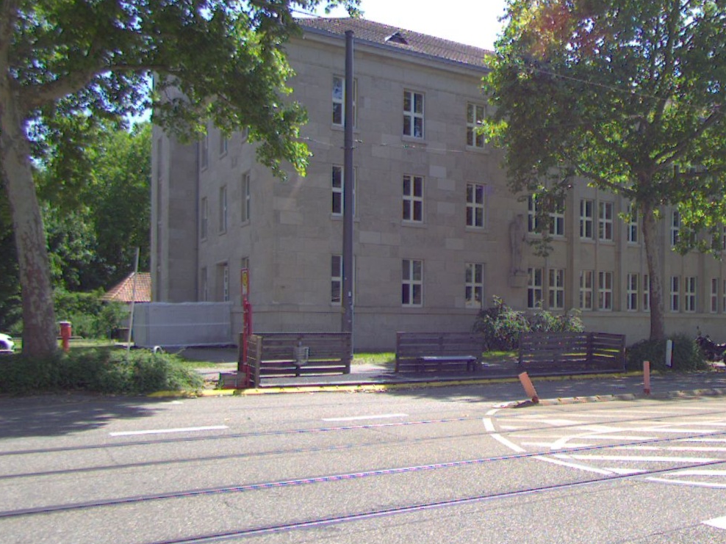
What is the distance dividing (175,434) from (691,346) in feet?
67.8

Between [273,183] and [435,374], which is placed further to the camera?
[273,183]

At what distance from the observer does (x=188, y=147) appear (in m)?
39.7

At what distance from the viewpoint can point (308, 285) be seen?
29.2 meters

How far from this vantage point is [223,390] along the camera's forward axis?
1623 cm

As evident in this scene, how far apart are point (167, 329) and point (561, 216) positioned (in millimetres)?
19265

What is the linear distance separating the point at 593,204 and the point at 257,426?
30.2m

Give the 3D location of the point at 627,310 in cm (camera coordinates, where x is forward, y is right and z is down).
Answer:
(3680, 1397, 188)

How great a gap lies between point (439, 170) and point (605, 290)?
11.8m

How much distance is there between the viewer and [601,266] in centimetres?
3751

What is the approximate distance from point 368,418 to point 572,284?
27.0 metres

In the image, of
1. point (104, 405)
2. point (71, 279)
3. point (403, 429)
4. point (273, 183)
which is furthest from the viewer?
point (71, 279)

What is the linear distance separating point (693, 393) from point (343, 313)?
1307cm

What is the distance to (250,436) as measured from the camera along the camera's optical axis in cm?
893

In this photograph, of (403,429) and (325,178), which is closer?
(403,429)

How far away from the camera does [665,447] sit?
7760mm

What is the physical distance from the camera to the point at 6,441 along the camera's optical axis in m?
8.85

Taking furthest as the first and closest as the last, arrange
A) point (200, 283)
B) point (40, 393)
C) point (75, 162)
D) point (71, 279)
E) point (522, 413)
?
1. point (71, 279)
2. point (200, 283)
3. point (75, 162)
4. point (40, 393)
5. point (522, 413)

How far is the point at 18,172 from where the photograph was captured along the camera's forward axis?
645 inches

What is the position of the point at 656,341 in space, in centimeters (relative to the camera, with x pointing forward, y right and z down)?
(2395, 1012, 229)

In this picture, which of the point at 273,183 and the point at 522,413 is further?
the point at 273,183

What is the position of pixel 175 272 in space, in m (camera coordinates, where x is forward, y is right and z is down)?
(39.11, -9.65, 0.04)

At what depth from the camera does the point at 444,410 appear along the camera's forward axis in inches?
434
